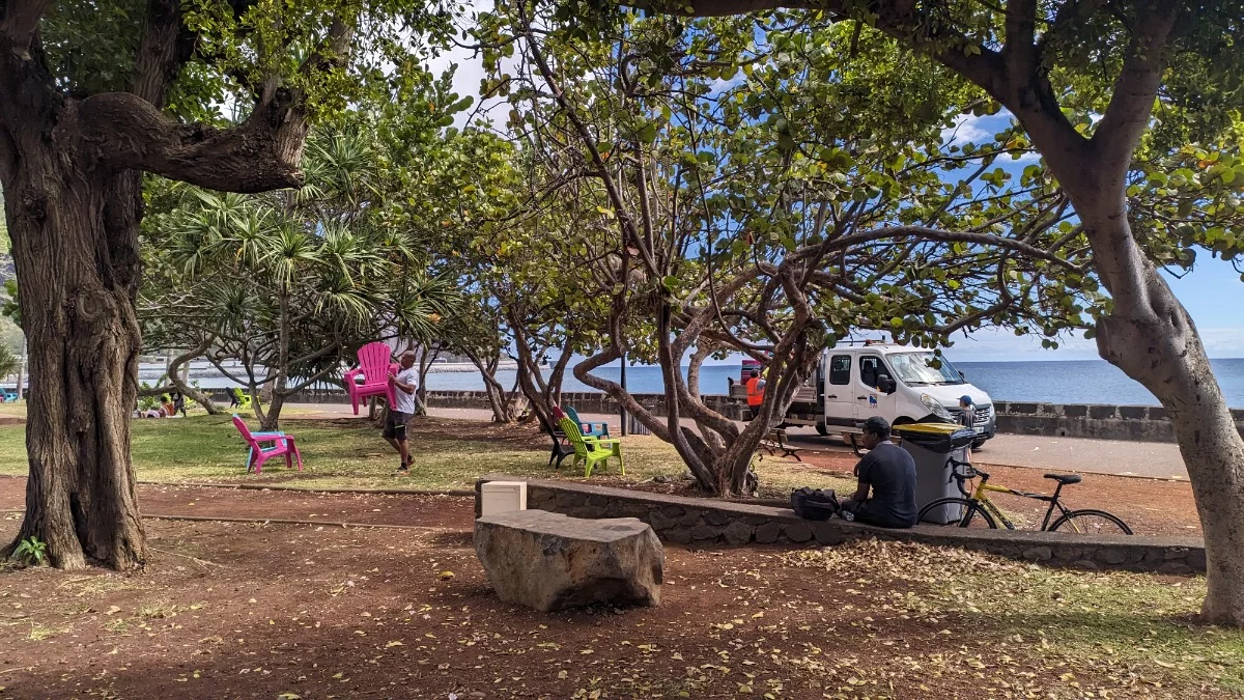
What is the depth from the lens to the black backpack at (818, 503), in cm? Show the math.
Edge pixels: (789, 501), (840, 506)
True size across the view ≈ 38.7 cm
Size in the image = √((840 − 789)² + (506 − 501)²) = 51 px
Focal length ≈ 800 px
Depth = focal length × true size ÷ size in the image = 800 × 38.7 ÷ 51 = 607.1 cm
